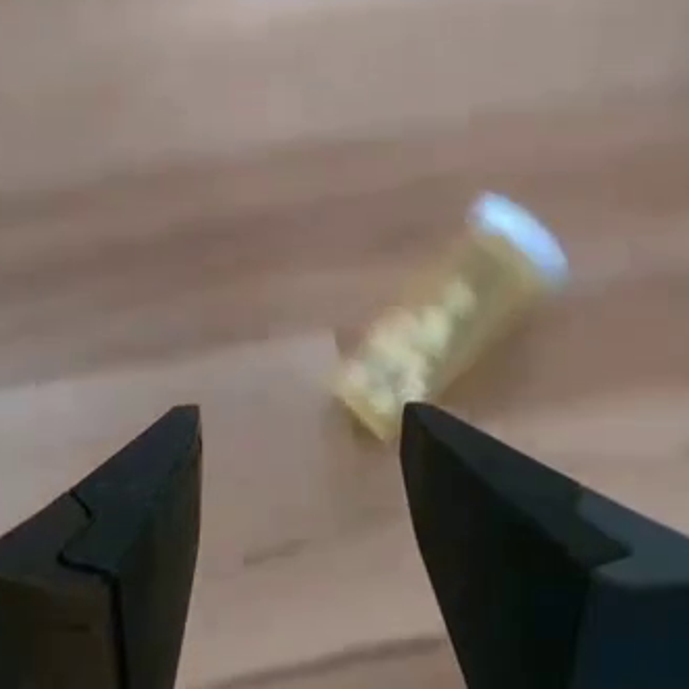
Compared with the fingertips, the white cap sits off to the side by 5.9 cm to the right.
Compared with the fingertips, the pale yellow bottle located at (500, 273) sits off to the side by 5.9 cm to the right.
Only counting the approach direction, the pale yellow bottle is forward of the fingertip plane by 8.4 cm.
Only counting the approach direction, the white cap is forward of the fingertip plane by 8.9 cm.
